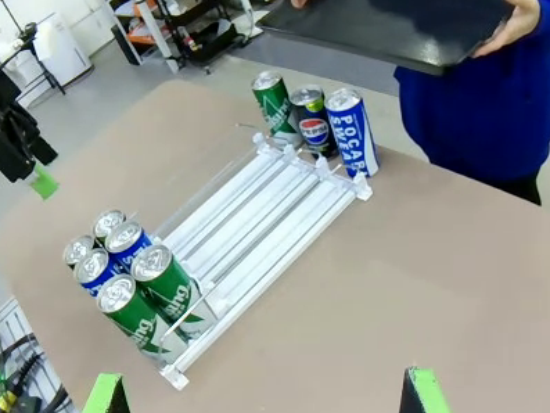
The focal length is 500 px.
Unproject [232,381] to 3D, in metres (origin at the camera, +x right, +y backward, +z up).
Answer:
(-0.051, -0.575, -0.208)

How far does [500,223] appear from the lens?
59.7 centimetres

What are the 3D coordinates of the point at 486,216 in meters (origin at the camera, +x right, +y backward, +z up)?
(0.273, -0.612, -0.012)

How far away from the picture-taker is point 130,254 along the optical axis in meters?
0.59

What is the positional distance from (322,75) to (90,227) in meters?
2.03

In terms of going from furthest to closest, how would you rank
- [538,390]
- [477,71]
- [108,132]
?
1. [108,132]
2. [477,71]
3. [538,390]

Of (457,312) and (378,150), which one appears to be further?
(378,150)

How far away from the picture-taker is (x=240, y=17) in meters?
3.43

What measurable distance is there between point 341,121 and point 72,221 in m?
0.57

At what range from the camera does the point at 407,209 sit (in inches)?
26.26

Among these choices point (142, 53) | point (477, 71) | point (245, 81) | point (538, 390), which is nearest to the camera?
point (538, 390)

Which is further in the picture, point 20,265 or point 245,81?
point 245,81

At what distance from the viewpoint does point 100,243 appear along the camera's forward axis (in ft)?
2.18

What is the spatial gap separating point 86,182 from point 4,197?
2.47 m

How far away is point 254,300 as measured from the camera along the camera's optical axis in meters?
0.65

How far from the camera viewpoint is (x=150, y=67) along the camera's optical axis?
3521 mm

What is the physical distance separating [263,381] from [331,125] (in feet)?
1.15

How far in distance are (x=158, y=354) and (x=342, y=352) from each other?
0.22 m

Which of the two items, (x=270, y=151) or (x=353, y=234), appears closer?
(x=353, y=234)

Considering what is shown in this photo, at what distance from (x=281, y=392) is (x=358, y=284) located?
16.3 cm

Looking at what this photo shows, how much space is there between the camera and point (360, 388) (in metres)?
0.52

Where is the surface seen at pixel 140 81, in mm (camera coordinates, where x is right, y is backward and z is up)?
(-948, -3409, 889)

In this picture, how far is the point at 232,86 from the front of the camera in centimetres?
293.6
